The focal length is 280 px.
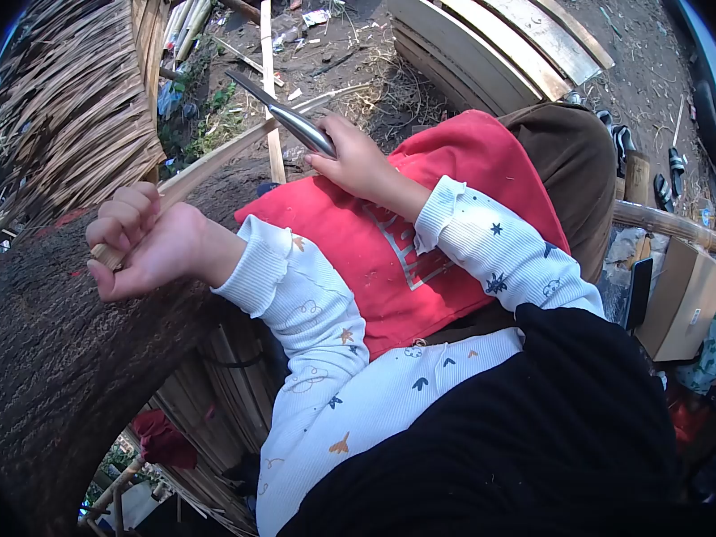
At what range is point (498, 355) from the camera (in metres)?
0.250

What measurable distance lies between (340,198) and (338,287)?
0.123 metres

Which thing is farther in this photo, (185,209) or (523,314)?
(523,314)

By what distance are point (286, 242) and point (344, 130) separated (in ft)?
0.485

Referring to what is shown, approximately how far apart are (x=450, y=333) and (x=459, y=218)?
0.183 meters

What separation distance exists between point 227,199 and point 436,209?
35.8cm

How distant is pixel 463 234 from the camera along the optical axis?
0.276 m

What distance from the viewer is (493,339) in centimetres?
28.2

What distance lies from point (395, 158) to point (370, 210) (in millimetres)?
101

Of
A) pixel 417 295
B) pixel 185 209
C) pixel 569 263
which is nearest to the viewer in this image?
pixel 185 209

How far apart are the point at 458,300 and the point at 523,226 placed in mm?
152

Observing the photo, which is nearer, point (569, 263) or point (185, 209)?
point (185, 209)

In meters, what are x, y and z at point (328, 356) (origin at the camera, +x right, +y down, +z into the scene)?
(-0.034, 0.102, 0.309)

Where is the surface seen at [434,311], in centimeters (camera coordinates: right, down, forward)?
(11.0, 6.2, 38.6)

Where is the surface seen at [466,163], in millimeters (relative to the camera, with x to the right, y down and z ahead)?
(130, -126, 295)

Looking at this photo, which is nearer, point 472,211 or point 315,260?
point 472,211

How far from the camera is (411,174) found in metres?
0.349

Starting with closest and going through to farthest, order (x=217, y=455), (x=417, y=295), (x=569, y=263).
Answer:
(x=569, y=263)
(x=417, y=295)
(x=217, y=455)

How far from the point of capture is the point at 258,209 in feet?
1.062

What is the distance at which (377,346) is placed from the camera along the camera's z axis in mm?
392

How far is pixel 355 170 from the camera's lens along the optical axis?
0.288 m

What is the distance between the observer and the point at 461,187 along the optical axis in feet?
0.931

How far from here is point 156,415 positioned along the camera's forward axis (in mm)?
675
